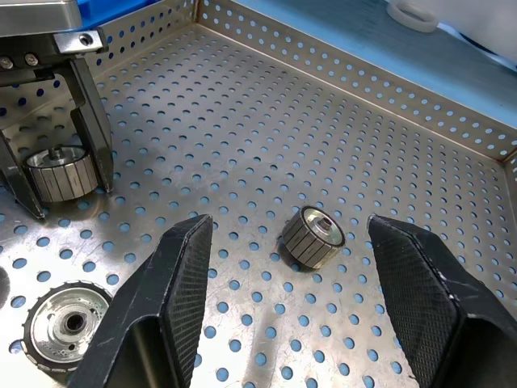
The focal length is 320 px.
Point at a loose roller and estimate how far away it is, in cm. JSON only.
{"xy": [313, 237], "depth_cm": 18.7}
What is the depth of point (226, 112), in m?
0.282
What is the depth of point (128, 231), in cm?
18.6
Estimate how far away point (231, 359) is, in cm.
15.8
